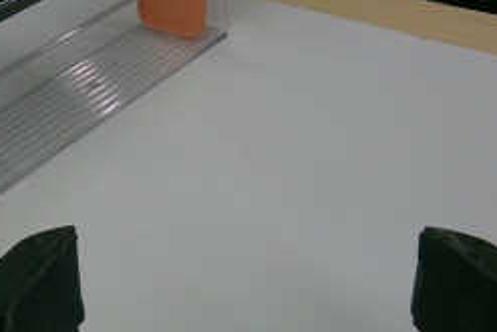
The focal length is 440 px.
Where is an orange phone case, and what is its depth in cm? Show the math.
Position in the image: (172, 7)
Endpoints: (139, 10), (206, 10)
Size in pixels = 206 − 139 = 67 px
Physical size ≈ 5.6 cm
Distance from the camera = focal length × physical size / size in pixels = 440 × 5.6 / 67 = 36.8 cm
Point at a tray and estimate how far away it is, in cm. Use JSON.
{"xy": [7, 93], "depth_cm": 37.7}
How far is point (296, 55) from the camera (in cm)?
35.8
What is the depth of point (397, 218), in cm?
24.2
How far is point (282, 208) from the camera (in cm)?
26.0
